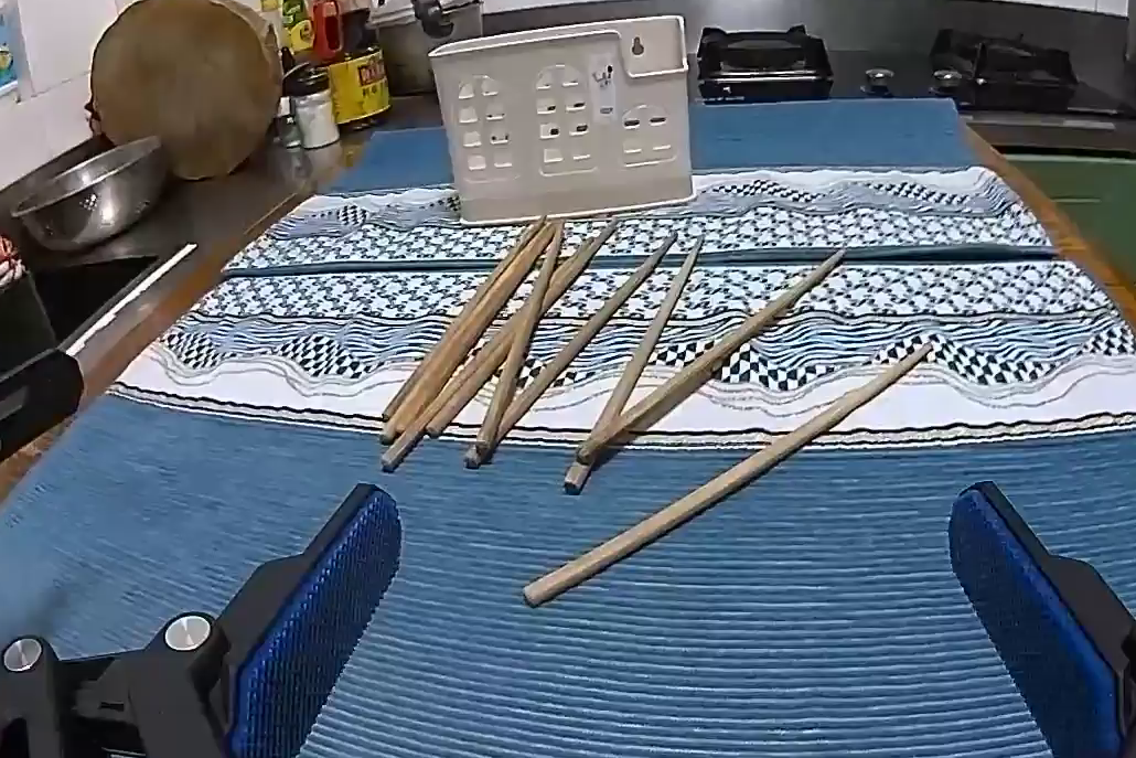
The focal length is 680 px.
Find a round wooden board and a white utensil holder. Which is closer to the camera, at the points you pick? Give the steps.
Round wooden board: at (189, 64), depth ~ 76.9 cm
White utensil holder: at (557, 118), depth ~ 49.1 cm
Compare the depths: 49.1 < 76.9
Closer: white utensil holder
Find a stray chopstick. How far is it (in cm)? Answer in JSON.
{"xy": [661, 522], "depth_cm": 25.7}
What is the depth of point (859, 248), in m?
0.442
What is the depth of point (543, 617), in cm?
22.6
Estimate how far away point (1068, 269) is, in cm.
40.3
